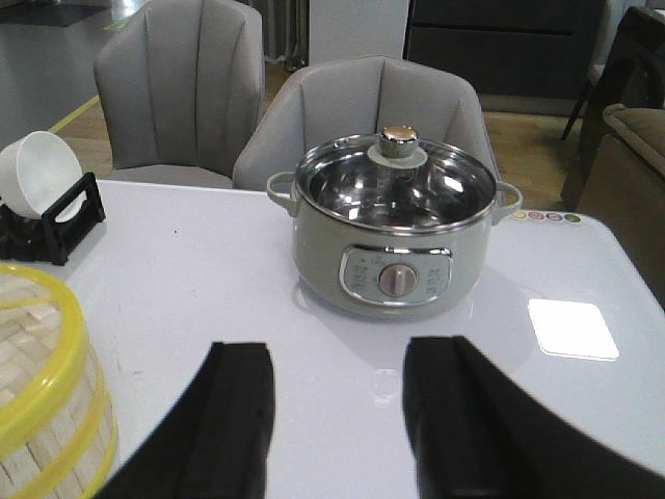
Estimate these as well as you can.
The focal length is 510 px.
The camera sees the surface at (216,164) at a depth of 149.3 centimeters.
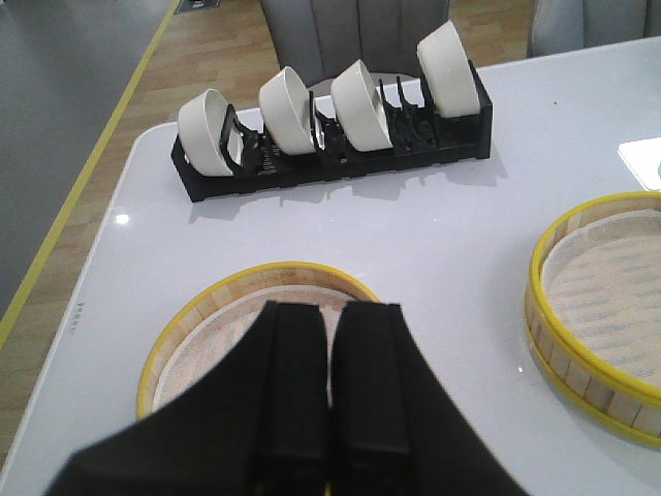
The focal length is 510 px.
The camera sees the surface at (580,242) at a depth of 48.6 centimeters.
